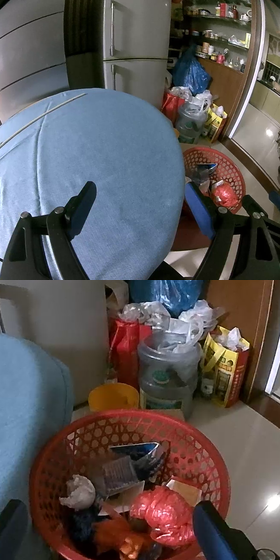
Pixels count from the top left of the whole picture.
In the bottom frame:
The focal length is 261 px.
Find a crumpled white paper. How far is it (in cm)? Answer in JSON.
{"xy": [80, 492], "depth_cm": 36.4}
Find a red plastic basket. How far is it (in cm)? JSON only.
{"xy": [128, 415], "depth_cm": 41.0}
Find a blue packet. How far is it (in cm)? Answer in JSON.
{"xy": [141, 456], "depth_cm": 41.2}
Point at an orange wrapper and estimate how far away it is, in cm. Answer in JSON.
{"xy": [124, 540], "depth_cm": 29.6}
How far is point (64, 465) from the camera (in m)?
0.385
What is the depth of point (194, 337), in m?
1.085
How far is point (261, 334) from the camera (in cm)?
104.3
